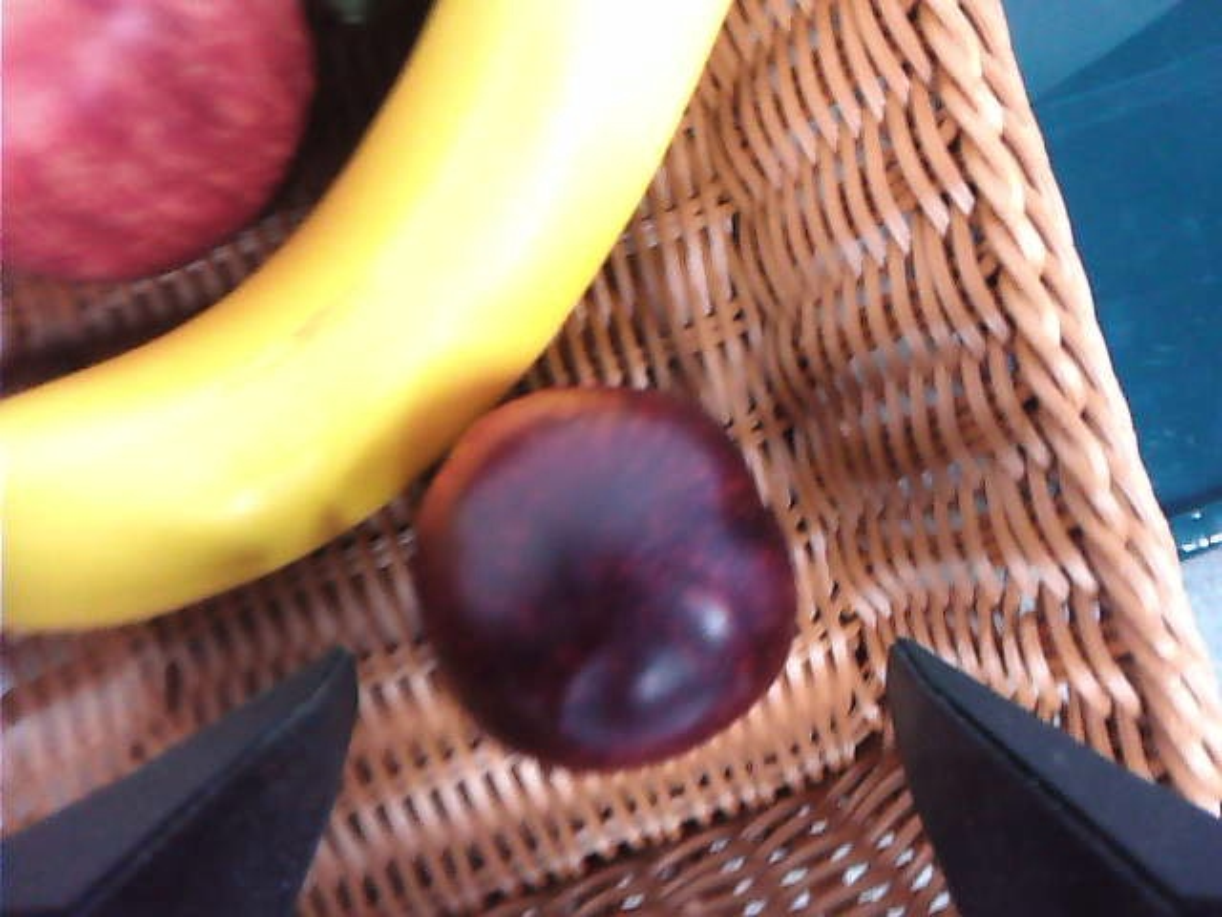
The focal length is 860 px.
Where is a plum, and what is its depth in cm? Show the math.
Location: (608, 572)
Opposite edges: (535, 394), (671, 757)
Apparent size = √((671 − 535)² + (757 − 394)²) = 388 px
Physical size ≈ 5.5 cm
Distance = focal length × physical size / apparent size = 860 × 5.5 / 388 = 12.2 cm
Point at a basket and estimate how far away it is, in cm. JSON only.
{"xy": [919, 381], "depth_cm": 14.8}
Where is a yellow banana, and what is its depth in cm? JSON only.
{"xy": [323, 363], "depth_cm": 13.1}
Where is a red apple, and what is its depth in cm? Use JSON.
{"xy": [144, 125], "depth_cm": 11.5}
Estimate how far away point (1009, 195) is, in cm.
12.8
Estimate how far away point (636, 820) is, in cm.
17.5
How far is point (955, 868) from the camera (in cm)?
10.3
